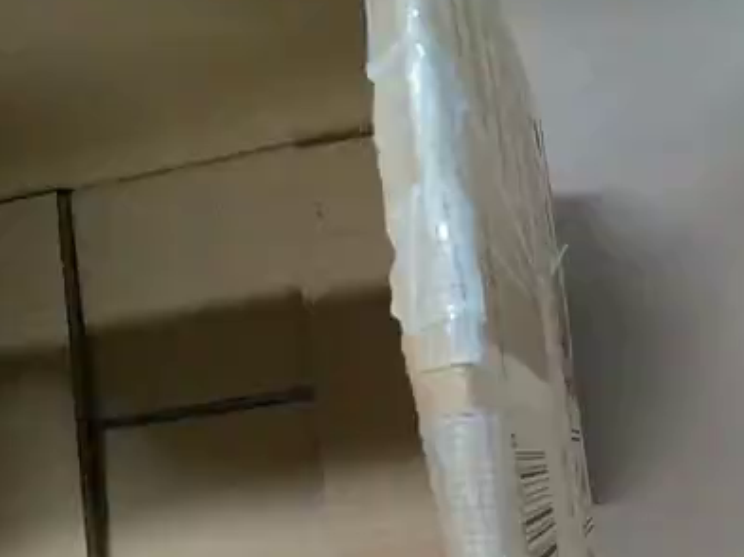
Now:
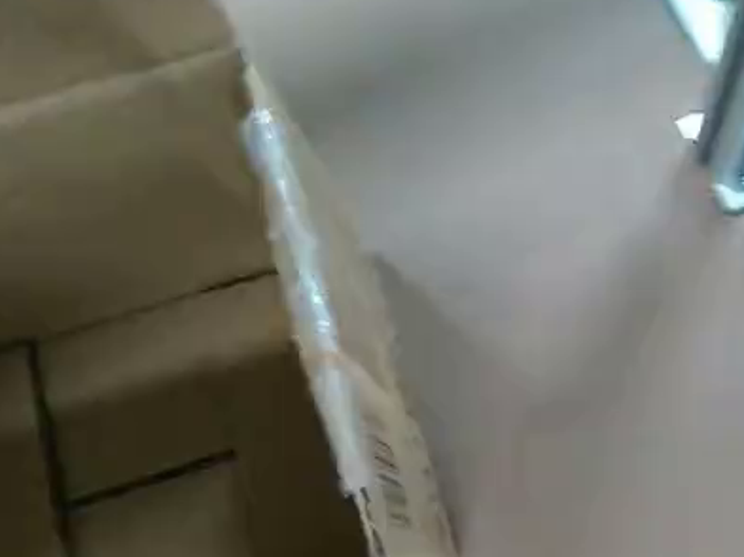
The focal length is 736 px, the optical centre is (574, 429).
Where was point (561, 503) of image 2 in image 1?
[674, 336]
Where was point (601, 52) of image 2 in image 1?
out of view
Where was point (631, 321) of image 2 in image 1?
out of view
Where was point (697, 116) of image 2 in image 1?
out of view
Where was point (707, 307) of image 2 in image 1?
out of view
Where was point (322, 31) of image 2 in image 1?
out of view
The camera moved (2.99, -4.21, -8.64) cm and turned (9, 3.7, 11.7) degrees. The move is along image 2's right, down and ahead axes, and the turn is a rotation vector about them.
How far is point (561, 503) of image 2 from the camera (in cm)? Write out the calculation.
Same point in image 1: (674, 336)
Lens distortion: small
Without the rotation = (674, 336) rotated by (-9, -3.7, -11.7) degrees = (617, 438)
Shift in y = 438 - 503 = -65 px
Pixels from centre = 438 - 429 = 9 px
Depth = (focal length * move down - pixels from centre * move ahead) / shift = (736 * (-4.21) - 9 * (-8.64)) / (-65) = (-3098.56 - (-77.76)) / (-65) = -3020.8 / (-65) = 46.5 cm
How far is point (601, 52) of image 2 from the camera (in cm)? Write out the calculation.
Same point in image 1: out of view, so can't triangulate
Depth ≈ 53.0 cm
